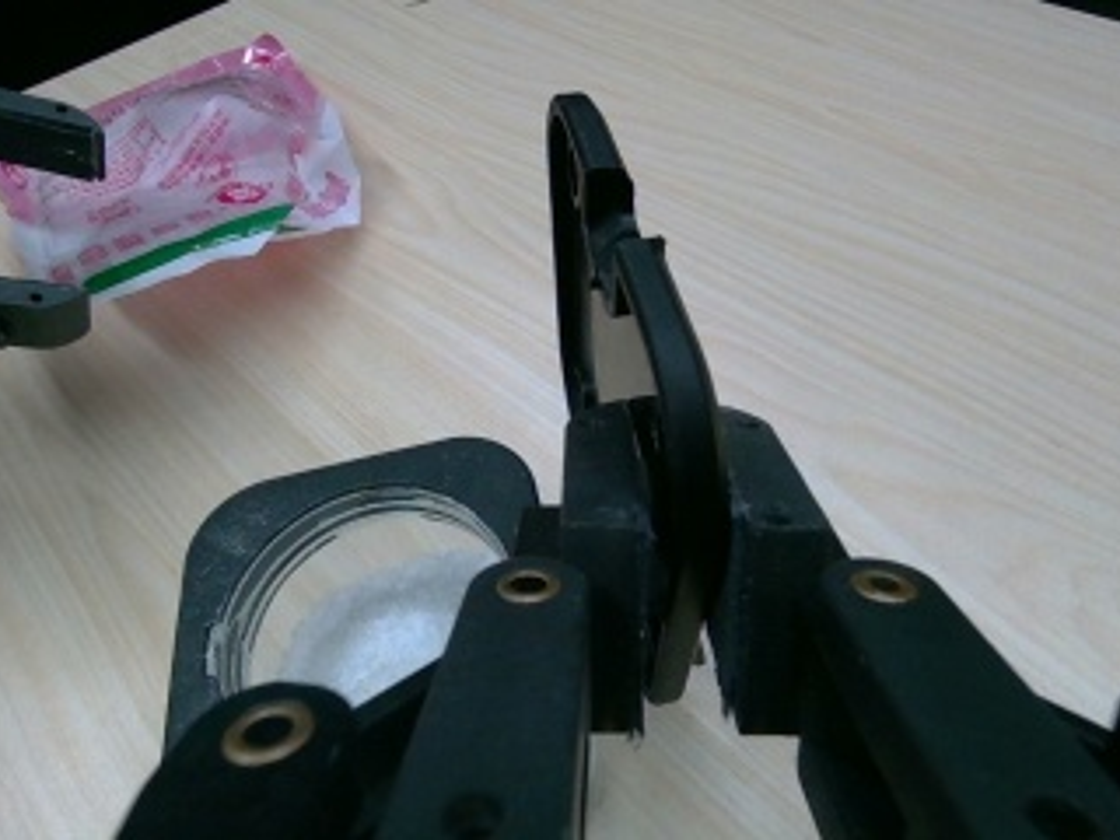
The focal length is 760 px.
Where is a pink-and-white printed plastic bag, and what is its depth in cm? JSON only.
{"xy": [236, 176], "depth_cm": 31.5}
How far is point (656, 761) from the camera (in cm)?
20.3
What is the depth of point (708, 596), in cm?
8.4
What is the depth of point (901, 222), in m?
0.328
